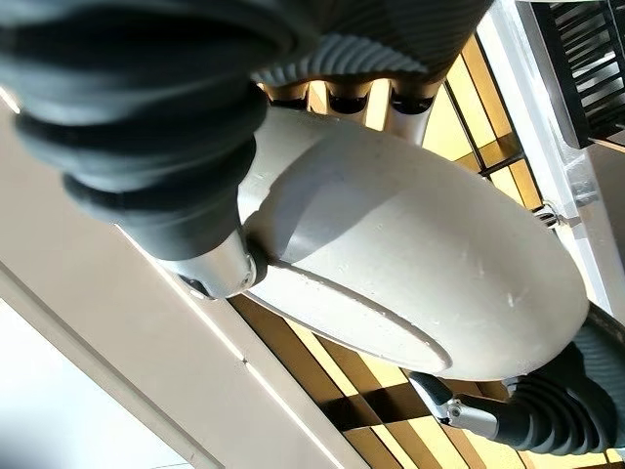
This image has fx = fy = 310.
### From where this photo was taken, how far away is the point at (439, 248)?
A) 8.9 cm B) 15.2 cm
A

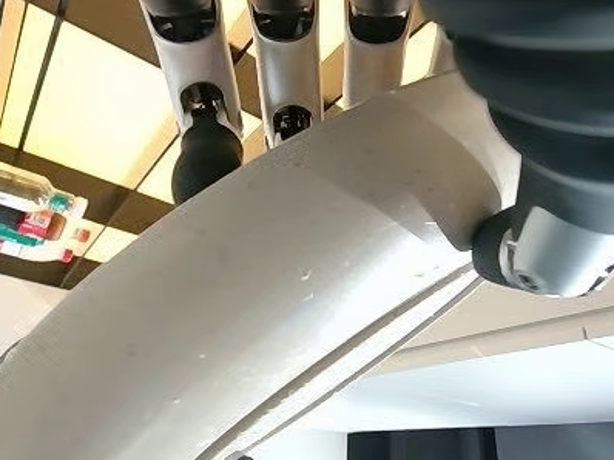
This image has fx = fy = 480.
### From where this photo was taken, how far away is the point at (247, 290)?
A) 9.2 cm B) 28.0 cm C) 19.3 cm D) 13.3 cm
A

